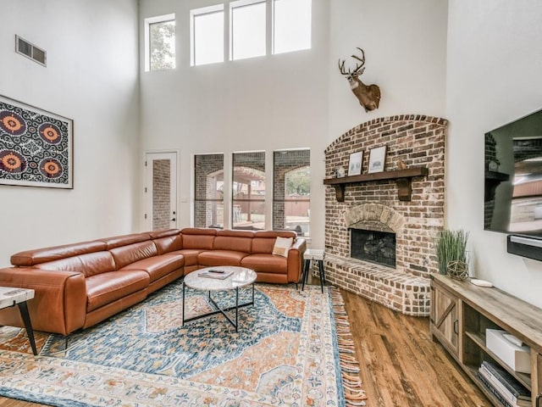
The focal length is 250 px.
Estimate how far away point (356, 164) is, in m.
3.812
